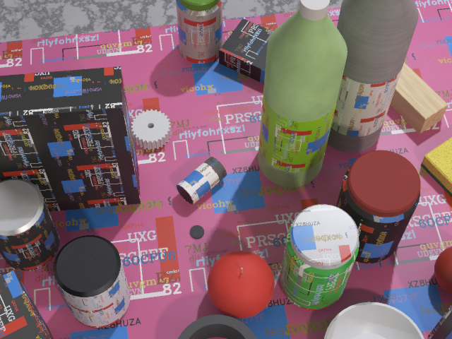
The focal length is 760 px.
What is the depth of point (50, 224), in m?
0.907
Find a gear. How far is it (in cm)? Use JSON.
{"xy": [151, 129], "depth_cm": 103.0}
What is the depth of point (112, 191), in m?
0.958
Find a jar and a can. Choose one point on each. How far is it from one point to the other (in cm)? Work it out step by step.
Jar: at (380, 201), depth ≈ 84.0 cm
Can: at (92, 280), depth ≈ 82.0 cm
Gap across the image ≈ 32.7 cm
Depth gap = 84.0 − 82.0 = 2.0 cm
Straight-line distance = √(gap across the image² + depth gap²) = √(32.7² + 2.0²) = 32.8 cm
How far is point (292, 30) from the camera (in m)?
0.789
